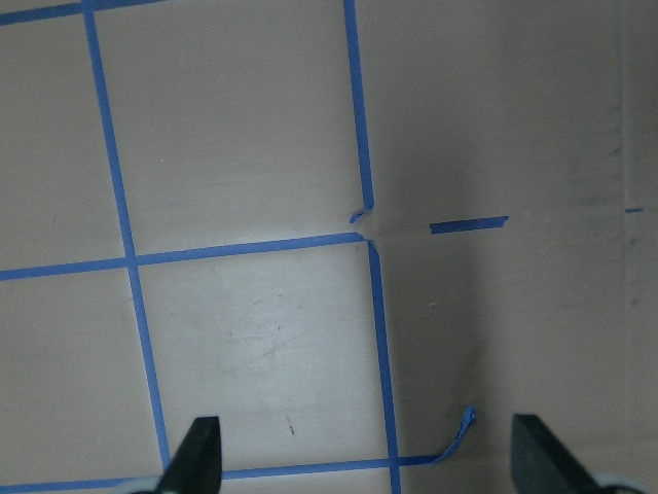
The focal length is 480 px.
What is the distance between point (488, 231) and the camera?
0.46 metres

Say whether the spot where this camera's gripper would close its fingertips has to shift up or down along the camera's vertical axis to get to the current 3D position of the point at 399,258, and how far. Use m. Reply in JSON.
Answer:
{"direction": "up", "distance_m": 0.046}

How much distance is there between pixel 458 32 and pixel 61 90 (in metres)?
0.38

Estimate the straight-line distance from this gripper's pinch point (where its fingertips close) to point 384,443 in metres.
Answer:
0.37

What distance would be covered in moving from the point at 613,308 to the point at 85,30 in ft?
1.89

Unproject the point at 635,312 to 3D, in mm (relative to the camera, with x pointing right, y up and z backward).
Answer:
(297, -65, -466)

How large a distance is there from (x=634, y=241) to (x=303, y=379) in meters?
0.35

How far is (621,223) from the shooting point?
45.4 centimetres

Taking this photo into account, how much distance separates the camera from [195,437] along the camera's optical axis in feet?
0.42

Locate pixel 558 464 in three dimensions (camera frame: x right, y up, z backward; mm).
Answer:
(55, -53, -116)

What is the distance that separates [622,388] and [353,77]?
40.9cm

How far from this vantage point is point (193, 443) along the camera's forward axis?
126mm

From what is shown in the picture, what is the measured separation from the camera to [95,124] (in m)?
0.46

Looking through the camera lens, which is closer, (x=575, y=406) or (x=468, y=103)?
(x=468, y=103)

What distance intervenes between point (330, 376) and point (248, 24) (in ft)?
1.16

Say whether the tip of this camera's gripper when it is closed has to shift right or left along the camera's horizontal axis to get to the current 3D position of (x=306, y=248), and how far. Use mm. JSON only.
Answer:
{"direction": "left", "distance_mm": 38}

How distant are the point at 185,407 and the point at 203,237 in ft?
0.60

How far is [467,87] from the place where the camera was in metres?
0.44

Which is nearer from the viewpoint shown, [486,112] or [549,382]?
[486,112]

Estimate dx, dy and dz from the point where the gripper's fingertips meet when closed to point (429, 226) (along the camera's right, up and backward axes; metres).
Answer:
(0.082, 0.078, -0.303)

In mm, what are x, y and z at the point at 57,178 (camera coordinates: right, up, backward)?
(-276, 68, -473)

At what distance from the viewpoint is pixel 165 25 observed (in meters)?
0.45

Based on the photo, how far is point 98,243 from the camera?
0.48 m

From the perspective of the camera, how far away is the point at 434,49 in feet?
1.44

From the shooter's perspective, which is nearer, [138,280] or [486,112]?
[486,112]
